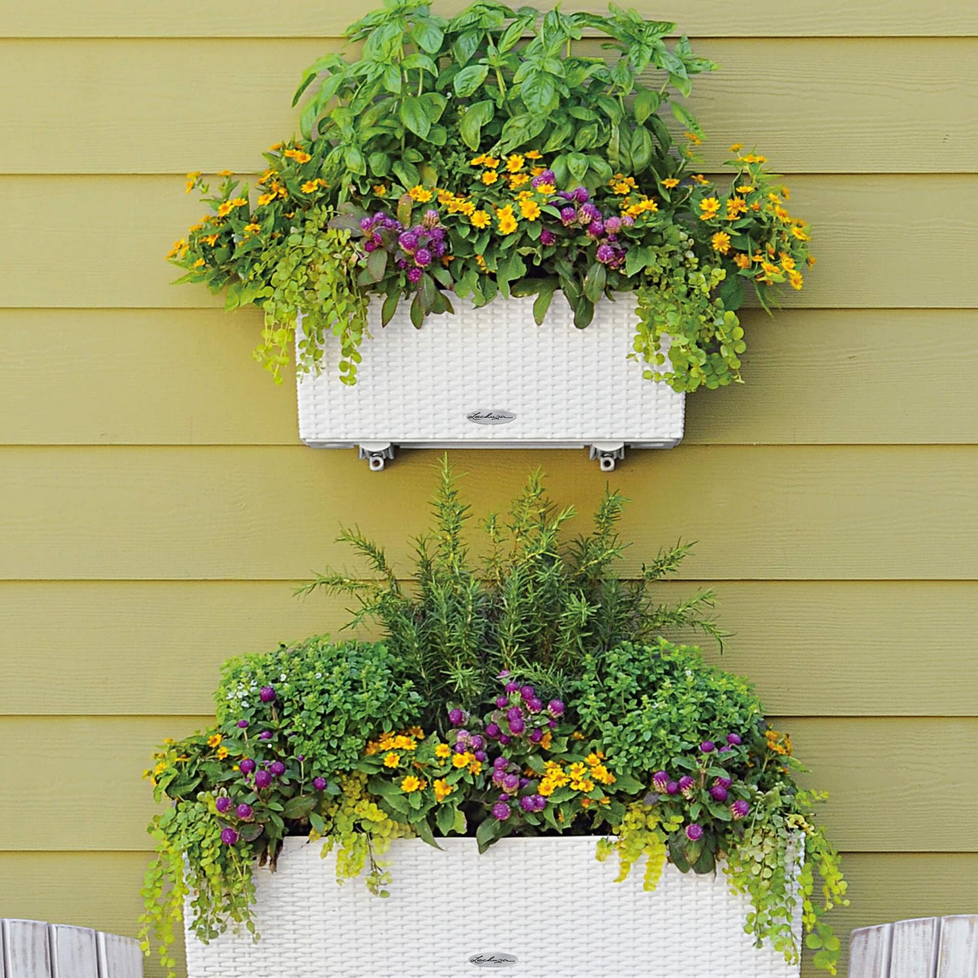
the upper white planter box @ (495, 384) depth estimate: 220.3 cm
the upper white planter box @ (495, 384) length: 50.0 cm
